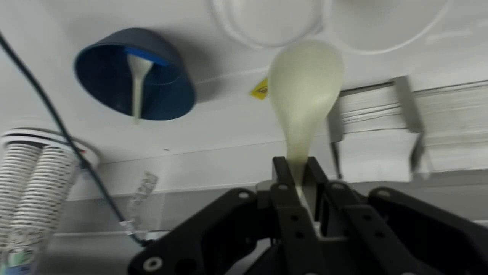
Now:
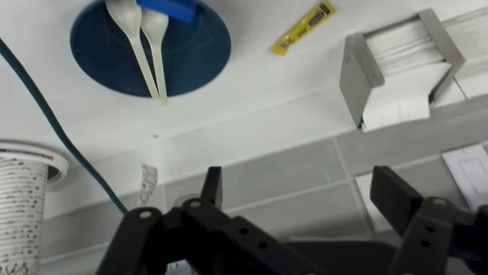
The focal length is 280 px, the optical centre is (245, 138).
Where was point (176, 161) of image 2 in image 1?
[181, 174]
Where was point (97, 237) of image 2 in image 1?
[107, 224]
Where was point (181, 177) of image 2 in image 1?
[181, 189]
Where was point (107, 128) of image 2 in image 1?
[125, 136]
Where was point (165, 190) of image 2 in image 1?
[165, 197]
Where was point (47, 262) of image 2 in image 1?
[69, 235]
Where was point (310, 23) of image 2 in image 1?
hidden
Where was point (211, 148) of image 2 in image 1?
[211, 169]
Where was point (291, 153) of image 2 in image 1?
hidden
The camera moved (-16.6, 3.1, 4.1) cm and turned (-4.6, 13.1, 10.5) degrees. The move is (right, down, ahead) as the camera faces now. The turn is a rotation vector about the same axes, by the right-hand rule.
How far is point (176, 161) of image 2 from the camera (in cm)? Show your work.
In image 1: (181, 174)
Lens distortion: small
Corrected for the turn = (181, 174) rotated by (4.6, -13.1, -10.5) degrees = (116, 171)
Disparity in x = 116 - 176 = -60 px
Pixels from centre = 116 - 245 = -129 px
Depth = (focal length * move right - pixels from centre * move ahead) / disparity = (280 * (-16.6) - (-129) * 4.1) / (-60) = (-4648 - (-528.9)) / (-60) = -4119.1 / (-60) = 68.7 cm
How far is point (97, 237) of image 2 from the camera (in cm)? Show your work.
In image 1: (107, 224)
Lens distortion: small
Corrected for the turn = (107, 224) rotated by (4.6, -13.1, -10.5) degrees = (41, 243)
Disparity in x = 41 - 97 = -56 px
Pixels from centre = 41 - 245 = -204 px
Depth = (focal length * move right - pixels from centre * move ahead) / disparity = (280 * (-16.6) - (-204) * 4.1) / (-56) = (-4648 - (-836.4)) / (-56) = -3811.6 / (-56) = 68.1 cm
